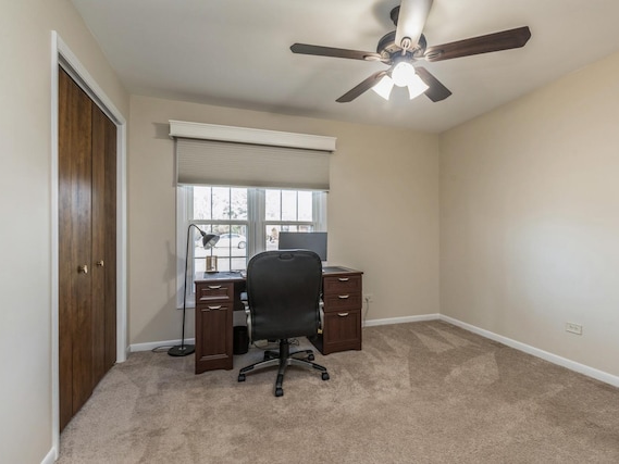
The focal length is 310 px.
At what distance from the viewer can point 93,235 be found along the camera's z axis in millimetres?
2333

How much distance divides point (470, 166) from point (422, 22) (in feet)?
8.24

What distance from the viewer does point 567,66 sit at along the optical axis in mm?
2460

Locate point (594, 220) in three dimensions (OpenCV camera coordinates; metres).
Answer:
(2.37, -0.10, 2.42)

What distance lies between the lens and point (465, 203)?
3762 mm

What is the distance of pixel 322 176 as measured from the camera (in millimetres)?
3699

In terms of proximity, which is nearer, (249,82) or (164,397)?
(164,397)

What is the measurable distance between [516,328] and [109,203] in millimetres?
4061

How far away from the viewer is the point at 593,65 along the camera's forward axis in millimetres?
2396

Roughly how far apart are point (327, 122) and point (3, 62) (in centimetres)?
293

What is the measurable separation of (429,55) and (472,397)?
234 cm

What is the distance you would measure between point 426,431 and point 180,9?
3024 millimetres

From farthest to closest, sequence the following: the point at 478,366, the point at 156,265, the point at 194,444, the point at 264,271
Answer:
the point at 156,265, the point at 478,366, the point at 264,271, the point at 194,444

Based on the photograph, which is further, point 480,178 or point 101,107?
point 480,178

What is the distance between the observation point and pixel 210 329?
2.68 meters

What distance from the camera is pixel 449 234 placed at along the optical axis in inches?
158

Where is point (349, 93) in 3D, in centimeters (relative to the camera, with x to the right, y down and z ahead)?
(32, -107, 235)

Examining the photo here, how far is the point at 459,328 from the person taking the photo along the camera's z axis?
147 inches

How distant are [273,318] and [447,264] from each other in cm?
277

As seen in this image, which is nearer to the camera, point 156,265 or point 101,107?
point 101,107

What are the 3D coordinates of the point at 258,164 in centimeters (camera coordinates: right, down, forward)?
(-56, -75, 345)

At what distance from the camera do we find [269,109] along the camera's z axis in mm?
3466

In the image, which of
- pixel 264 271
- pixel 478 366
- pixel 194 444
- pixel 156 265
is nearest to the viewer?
pixel 194 444
